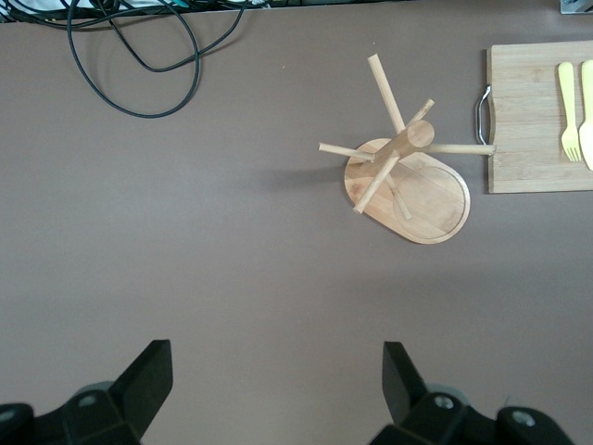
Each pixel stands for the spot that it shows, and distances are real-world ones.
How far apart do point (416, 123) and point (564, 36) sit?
48.3cm

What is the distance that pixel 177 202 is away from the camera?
61.6 centimetres

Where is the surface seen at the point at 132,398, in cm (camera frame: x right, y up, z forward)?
(-5.5, -5.6, 11.7)

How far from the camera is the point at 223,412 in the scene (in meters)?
0.630

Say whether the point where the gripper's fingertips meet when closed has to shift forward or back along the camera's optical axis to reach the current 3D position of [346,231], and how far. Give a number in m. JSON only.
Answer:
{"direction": "forward", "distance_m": 0.447}

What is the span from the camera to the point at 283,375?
62.5 centimetres

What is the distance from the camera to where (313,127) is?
0.605 meters

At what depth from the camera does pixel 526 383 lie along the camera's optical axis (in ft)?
2.018

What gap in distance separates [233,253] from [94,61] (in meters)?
0.404

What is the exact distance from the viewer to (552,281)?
606 millimetres

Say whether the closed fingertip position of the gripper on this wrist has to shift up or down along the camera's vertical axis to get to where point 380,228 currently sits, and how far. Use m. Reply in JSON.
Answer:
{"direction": "up", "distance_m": 0.059}

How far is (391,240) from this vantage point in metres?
0.610

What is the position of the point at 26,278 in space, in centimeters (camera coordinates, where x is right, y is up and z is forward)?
(-48.2, -9.2, 62.8)

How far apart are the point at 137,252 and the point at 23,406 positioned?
557 millimetres

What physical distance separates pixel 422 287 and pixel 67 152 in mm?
655

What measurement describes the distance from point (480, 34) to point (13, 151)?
82.0 centimetres

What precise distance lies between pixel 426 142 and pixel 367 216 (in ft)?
0.982

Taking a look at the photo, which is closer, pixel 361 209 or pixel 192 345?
pixel 361 209

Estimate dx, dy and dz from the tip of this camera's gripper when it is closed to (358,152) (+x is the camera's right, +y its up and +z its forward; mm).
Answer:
(87, 159, 305)

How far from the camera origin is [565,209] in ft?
1.970

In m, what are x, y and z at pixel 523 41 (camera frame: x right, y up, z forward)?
(0.369, 0.306, 0.588)

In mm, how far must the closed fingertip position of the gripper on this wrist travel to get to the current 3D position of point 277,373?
500

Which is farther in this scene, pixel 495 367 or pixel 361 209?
pixel 495 367

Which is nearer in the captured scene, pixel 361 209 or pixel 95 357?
pixel 361 209

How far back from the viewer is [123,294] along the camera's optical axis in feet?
2.052
